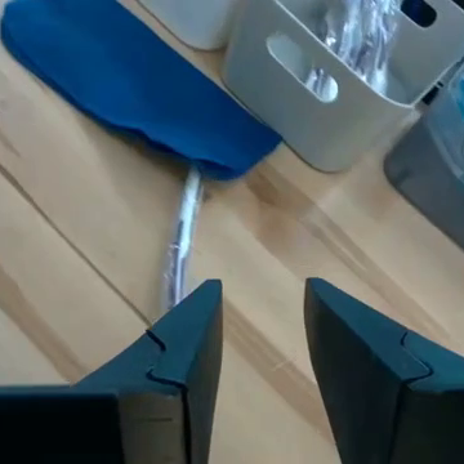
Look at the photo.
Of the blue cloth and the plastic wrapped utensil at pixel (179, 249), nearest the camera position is the plastic wrapped utensil.
